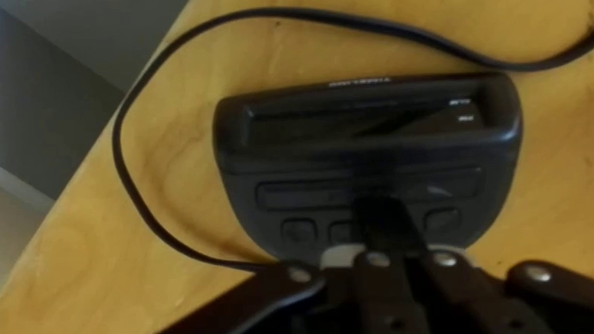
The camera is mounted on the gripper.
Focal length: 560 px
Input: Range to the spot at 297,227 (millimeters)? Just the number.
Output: 190
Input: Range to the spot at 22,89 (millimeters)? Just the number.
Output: 370
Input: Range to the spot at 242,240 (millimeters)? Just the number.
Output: 241
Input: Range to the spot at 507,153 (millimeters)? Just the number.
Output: 176
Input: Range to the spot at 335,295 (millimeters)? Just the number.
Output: 123
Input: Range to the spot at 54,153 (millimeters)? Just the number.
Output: 346
